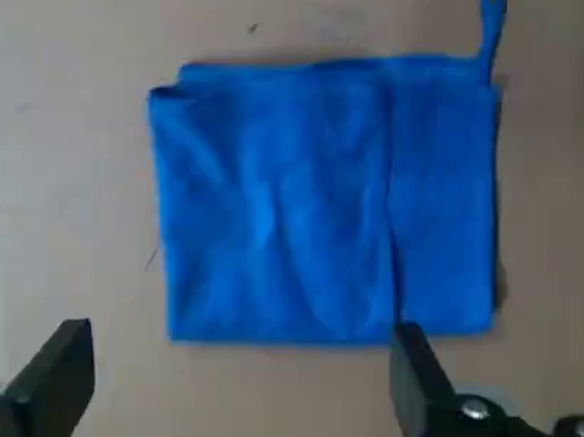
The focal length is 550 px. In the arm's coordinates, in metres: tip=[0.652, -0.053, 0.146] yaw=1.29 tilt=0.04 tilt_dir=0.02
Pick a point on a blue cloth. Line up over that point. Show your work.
Blue cloth: at (325, 188)
Where the gripper would land: (256, 208)
Offset right in the picture ≈ 0.034 m
Offset up in the picture ≈ 0.011 m
Picture right, in the arm's axes = (cos(yaw), sin(yaw)) = (cos(1.29), sin(1.29)) = (0.277, 0.961)
Picture up, in the arm's axes = (-sin(yaw), cos(yaw)) = (-0.961, 0.277)
Move = offset right × picture right + offset up × picture up = 0.034 × (0.277, 0.961) + 0.011 × (-0.961, 0.277) = (-0.001, 0.036) m
New position = tip + move = (0.652, -0.053) + (-0.001, 0.036) = (0.651, -0.017) m
Length of the move = √((-0.001)² + 0.036²) = 0.036 m
Lined up already (within 0.02 m)? 0.036 ≥ 0.02, so no
